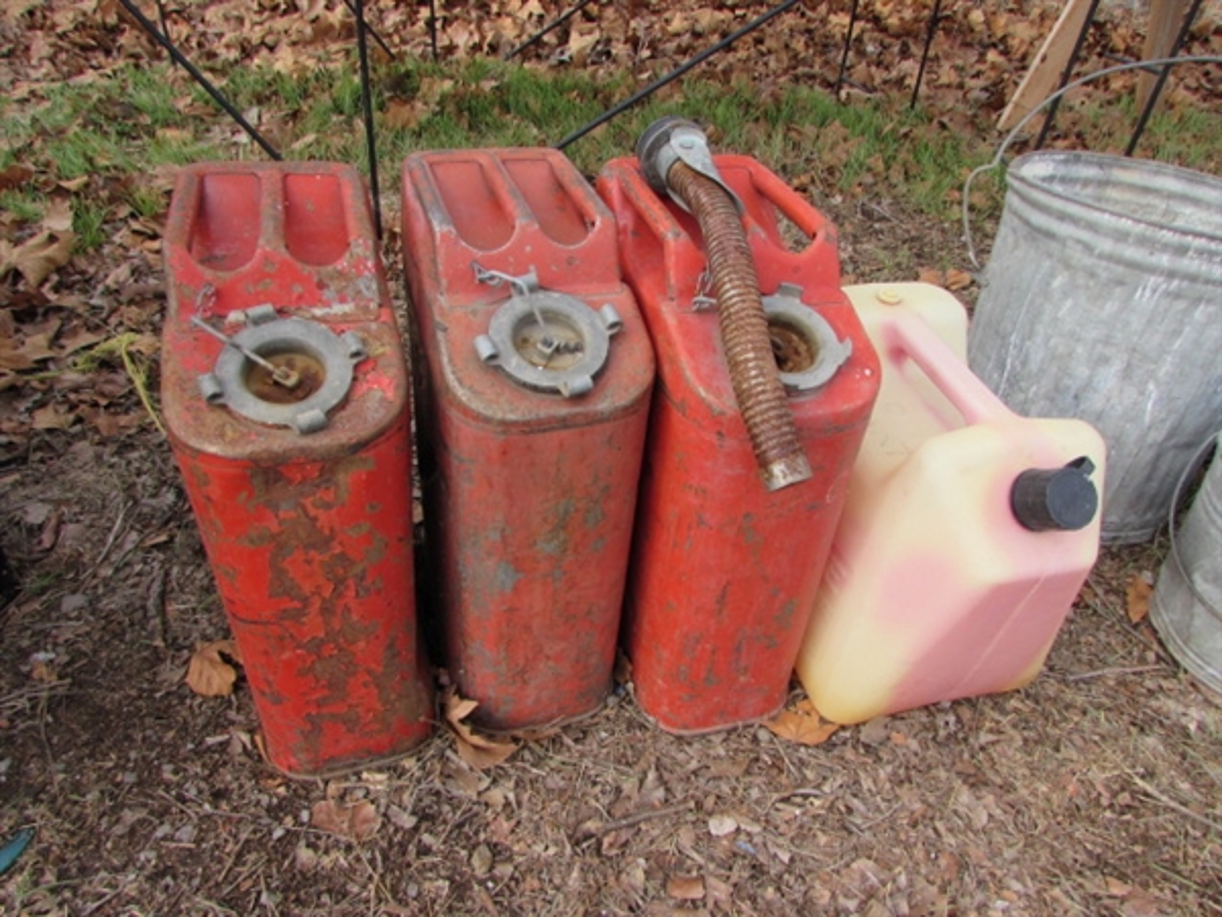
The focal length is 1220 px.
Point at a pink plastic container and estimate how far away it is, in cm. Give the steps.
Pixel: (948, 528)
Opposite edges: (923, 704), (960, 304)
Apparent size = sqrt((960 - 923)^2 + (704 - 304)^2) = 402 px
Real size ≈ 36.7 cm
Depth = focal length * real size / apparent size = 1220 * 36.7 / 402 = 111.4 cm
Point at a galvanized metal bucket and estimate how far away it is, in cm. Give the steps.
Pixel: (1194, 585)
Opposite edges: (1190, 671), (1220, 437)
Apparent size = sqrt((1220 - 1190)^2 + (671 - 437)^2) = 236 px
Real size ≈ 26.2 cm
Depth = focal length * real size / apparent size = 1220 * 26.2 / 236 = 135.4 cm
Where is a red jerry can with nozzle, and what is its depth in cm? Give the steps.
Pixel: (701, 435)
Opposite edges: (732, 159), (732, 722)
Apparent size = 722 - 159 = 563 px
Real size ≈ 49.0 cm
Depth = focal length * real size / apparent size = 1220 * 49.0 / 563 = 106.2 cm
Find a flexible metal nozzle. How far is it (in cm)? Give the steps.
Pixel: (736, 294)
Opposite edges: (671, 119), (793, 481)
Apparent size = sqrt((793 - 671)^2 + (481 - 119)^2) = 382 px
Real size ≈ 30.0 cm
Depth = focal length * real size / apparent size = 1220 * 30.0 / 382 = 95.8 cm
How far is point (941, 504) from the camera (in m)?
1.065
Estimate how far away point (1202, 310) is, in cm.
130.9
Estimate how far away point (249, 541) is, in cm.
93.4
